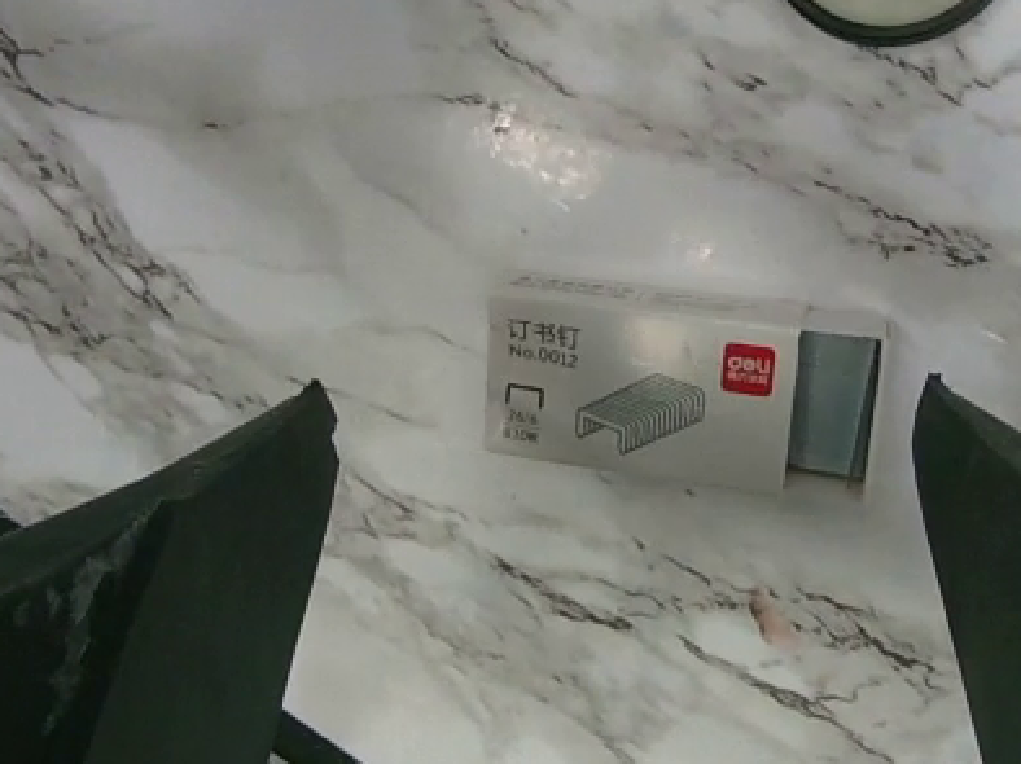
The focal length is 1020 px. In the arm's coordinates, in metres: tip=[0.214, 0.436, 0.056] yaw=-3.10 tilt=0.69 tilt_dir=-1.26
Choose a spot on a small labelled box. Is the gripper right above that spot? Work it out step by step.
Small labelled box: at (659, 384)
Where the gripper would land: (656, 374)
Gap right in the image ≈ 0.000 m
Gap up in the image ≈ -0.002 m
Image right, in the arm's axes = (cos(yaw), sin(yaw)) = (cos(-3.10), sin(-3.10)) = (-0.999, -0.042)
Image up, in the arm's axes = (-sin(yaw), cos(yaw)) = (0.042, -0.999)
Move = gap right · image right + gap up · image up = 0.000 · (-0.999, -0.042) + (-0.002) · (0.042, -0.999) = (0.000, 0.002) m
New position = tip + move = (0.214, 0.436) + (0.000, 0.002) = (0.214, 0.438) m
Distance to move = √(0.000² + 0.002²) = 0.002 m
Lined up (within 0.02 m)? 0.002 < 0.02, so yes
